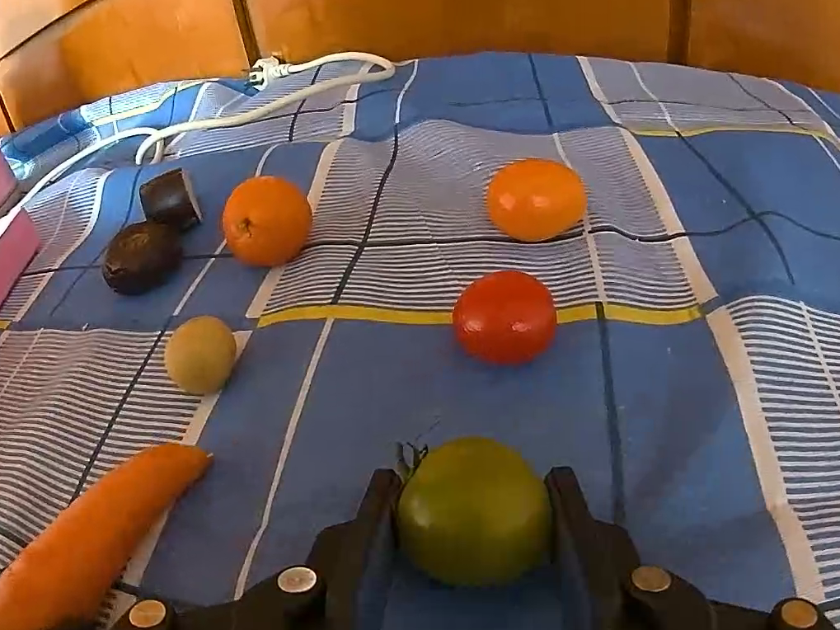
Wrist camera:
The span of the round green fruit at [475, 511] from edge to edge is 3 centimeters.
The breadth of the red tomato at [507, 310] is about 3 centimeters.
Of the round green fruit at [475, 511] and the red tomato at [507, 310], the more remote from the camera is the red tomato.
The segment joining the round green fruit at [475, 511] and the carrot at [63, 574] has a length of 11 centimeters.
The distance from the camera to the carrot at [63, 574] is 9 centimeters.
